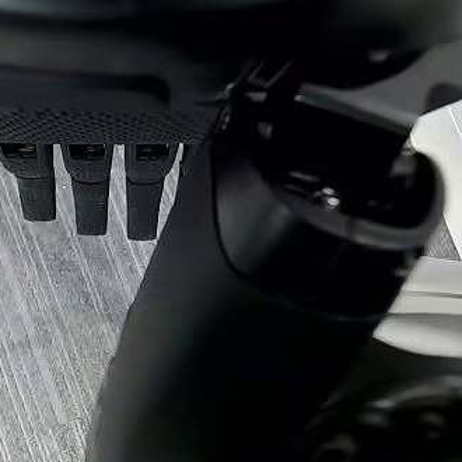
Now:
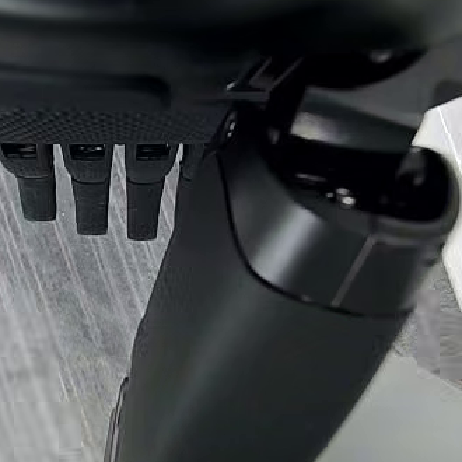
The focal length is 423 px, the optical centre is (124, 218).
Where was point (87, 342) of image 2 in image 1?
[89, 309]
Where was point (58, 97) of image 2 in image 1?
on the gripper
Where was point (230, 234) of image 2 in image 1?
on the gripper
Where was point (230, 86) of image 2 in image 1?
on the gripper
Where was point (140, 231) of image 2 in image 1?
on the gripper
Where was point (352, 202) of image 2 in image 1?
on the gripper
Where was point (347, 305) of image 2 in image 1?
on the gripper
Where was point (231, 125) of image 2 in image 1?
on the gripper
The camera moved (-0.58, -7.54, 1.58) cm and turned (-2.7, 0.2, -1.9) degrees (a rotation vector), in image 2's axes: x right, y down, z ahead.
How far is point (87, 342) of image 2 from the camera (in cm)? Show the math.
Match in image 1: (89, 309)
Lens distortion: small
Without the rotation = (89, 309) rotated by (2.7, -0.2, 1.9) degrees = (85, 287)
Shift in y = 287 - 342 = -55 px
Pixels from centre = 287 - 218 = 69 px
Depth = (focal length × move down - pixels from centre × move ahead) / shift = (423 × (-7.54) - 69 × 1.58) / (-55) = (-3189.42 - 109.02) / (-55) = -3298.44 / (-55) = 60.0 cm
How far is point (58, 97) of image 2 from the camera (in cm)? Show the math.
Match in image 1: it moves with the camera, so can't triangulate
Depth by eye ≈ 6.5 cm
